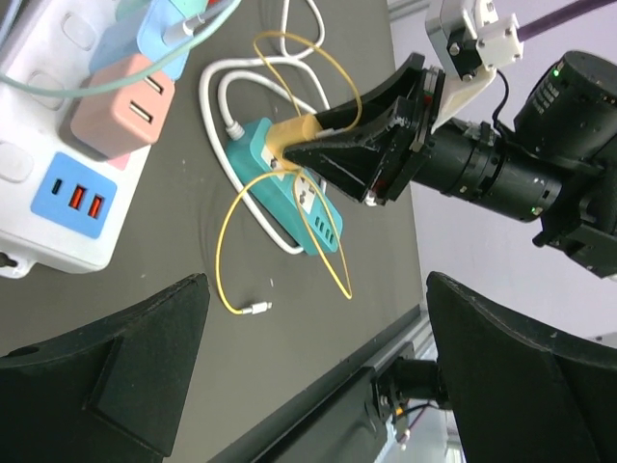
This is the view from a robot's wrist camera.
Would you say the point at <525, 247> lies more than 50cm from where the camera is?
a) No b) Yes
b

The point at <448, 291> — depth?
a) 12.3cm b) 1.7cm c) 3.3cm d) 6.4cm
a

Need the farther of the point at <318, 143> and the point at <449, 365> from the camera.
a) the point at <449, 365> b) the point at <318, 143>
b

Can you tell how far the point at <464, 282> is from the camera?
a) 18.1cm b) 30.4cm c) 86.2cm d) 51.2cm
c

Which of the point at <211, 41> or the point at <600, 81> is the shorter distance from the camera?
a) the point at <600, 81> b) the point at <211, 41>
a

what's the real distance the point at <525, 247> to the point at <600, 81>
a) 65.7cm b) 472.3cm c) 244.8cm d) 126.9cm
a

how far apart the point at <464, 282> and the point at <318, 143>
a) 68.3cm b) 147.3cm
a

